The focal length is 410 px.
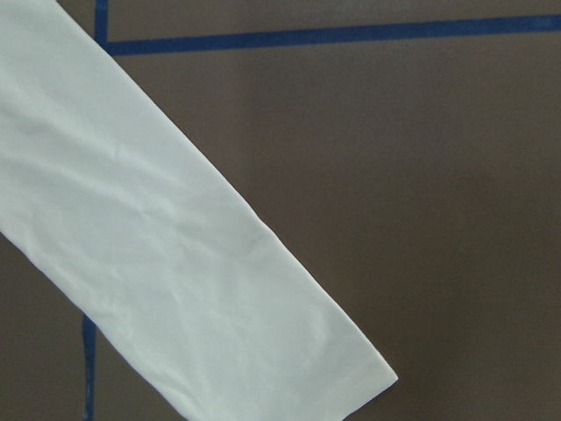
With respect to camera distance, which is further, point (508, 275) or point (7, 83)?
point (7, 83)

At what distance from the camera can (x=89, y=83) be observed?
0.896 feet

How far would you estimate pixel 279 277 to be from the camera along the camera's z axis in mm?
255

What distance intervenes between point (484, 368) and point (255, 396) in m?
0.139

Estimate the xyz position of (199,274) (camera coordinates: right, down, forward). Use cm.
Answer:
(-5.3, 4.2, 26.2)

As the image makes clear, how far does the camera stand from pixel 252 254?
258mm

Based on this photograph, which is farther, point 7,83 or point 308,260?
point 7,83

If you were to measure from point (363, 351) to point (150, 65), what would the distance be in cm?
23.1

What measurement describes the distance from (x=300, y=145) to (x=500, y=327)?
0.531 feet

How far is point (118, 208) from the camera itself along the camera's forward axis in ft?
0.878

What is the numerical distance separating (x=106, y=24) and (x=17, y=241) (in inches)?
6.34

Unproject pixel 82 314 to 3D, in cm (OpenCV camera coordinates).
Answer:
(-13.4, 7.1, 27.4)

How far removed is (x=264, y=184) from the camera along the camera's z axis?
26.0 centimetres

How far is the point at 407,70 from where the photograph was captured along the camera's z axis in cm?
25.0

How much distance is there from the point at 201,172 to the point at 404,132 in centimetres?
13.1

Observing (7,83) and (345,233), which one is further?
(7,83)

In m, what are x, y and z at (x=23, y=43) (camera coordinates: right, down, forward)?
(-0.179, -0.115, 0.280)

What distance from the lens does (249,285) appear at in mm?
258

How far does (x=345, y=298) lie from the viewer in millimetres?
251

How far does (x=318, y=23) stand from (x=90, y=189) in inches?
7.27

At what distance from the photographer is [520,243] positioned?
0.780 ft
